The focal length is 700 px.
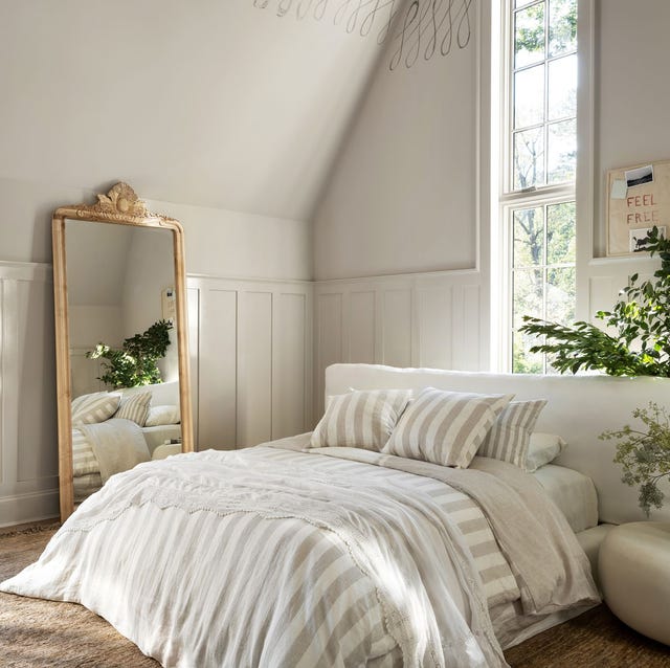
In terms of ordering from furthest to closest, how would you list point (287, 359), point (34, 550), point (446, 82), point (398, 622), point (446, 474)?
point (287, 359)
point (446, 82)
point (34, 550)
point (446, 474)
point (398, 622)

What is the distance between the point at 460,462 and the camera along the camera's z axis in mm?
3064

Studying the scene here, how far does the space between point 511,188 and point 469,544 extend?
2578 mm

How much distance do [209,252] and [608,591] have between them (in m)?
3.52

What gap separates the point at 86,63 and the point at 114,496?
2500 millimetres

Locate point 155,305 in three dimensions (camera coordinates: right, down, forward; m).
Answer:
(-1.21, -0.19, 4.68)

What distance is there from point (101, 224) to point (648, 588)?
3.66 metres

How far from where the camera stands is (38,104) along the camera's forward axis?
13.1 feet

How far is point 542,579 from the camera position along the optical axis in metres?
2.62

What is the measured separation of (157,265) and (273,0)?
184 centimetres

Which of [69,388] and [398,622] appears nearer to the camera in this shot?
[398,622]

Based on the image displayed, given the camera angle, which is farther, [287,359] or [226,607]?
[287,359]

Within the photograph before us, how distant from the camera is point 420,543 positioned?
230cm

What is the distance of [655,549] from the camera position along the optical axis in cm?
256

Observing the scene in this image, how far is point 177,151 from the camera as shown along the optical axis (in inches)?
184

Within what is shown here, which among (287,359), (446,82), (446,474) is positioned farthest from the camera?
(287,359)

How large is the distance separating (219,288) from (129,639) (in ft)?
9.66

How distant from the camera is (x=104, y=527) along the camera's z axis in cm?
292

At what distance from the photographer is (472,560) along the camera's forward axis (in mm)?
2420

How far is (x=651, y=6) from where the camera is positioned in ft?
11.7

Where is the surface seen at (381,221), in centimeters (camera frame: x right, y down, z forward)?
(34, -83, 512)

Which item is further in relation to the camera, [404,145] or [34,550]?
[404,145]

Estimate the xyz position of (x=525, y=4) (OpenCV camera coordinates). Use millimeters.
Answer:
(1175, -2037, 4316)
